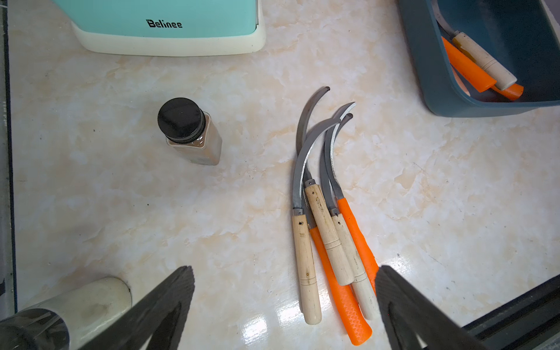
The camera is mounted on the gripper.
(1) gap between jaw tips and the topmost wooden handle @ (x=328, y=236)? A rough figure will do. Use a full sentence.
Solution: The separation between the fingertips and the topmost wooden handle @ (x=328, y=236) measures 180 mm.
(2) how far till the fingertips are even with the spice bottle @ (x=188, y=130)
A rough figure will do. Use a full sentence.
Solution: The fingertips would draw level with the spice bottle @ (x=188, y=130) after a forward move of 125 mm.
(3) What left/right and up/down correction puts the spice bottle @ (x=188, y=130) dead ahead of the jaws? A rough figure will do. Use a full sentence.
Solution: Aiming the tool tip at the spice bottle @ (x=188, y=130) without moving forward requires 92 mm left and 31 mm up.
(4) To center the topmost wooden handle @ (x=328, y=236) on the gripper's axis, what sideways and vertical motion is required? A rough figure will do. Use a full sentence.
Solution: The alignment correction needed for the topmost wooden handle @ (x=328, y=236) in the gripper's frame is 62 mm right and 107 mm down.
